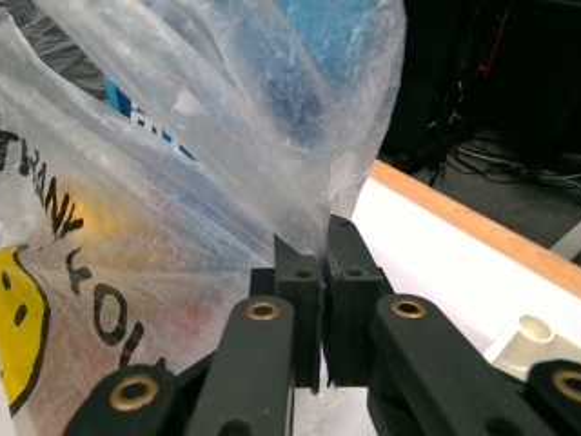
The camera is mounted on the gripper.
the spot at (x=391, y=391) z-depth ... 0.07 meters
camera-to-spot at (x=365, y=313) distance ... 0.08 meters
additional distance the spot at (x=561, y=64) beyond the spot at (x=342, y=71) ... 1.25 meters
